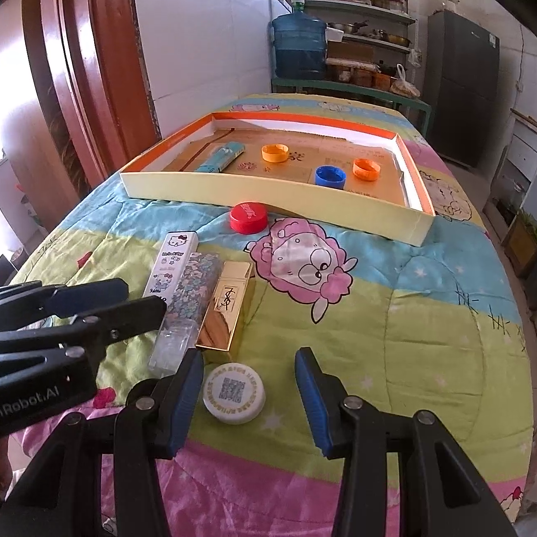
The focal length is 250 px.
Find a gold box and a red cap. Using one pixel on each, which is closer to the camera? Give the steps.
Gold box: at (220, 334), depth ≈ 12.6 cm
Red cap: at (248, 219), depth ≈ 18.9 cm
Compare the depths: 12.6 < 18.9
Closer to the camera: gold box
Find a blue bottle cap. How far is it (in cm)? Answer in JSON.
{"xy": [328, 176], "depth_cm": 23.2}
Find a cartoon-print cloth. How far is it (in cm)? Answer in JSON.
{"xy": [415, 329], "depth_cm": 13.5}
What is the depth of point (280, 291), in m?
0.160
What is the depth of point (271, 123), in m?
0.336
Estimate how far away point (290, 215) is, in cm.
20.5
